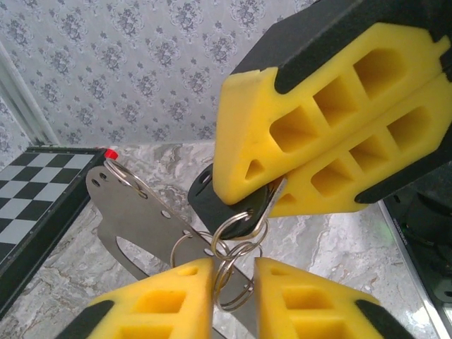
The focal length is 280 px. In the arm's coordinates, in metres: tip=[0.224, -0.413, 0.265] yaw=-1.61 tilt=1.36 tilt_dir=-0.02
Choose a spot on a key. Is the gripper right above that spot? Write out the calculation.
Key: pixel (212, 201)
Going straight down, the gripper lands at: (233, 274)
Gap right in the image ≈ -0.004 m
Gap up in the image ≈ 0.012 m
Image right, in the arm's axes = (cos(yaw), sin(yaw)) = (cos(-1.61), sin(-1.61)) = (-0.039, -0.999)
Image up, in the arm's axes = (-sin(yaw), cos(yaw)) = (0.999, -0.039)
Move = gap right × image right + gap up × image up = -0.004 × (-0.039, -0.999) + 0.012 × (0.999, -0.039) = (0.012, 0.004) m
New position = tip + move = (0.224, -0.413) + (0.012, 0.004) = (0.236, -0.409) m
Distance to move = √(0.012² + 0.004²) = 0.013 m
Lined up (within 0.02 m)? 0.013 < 0.02, so yes
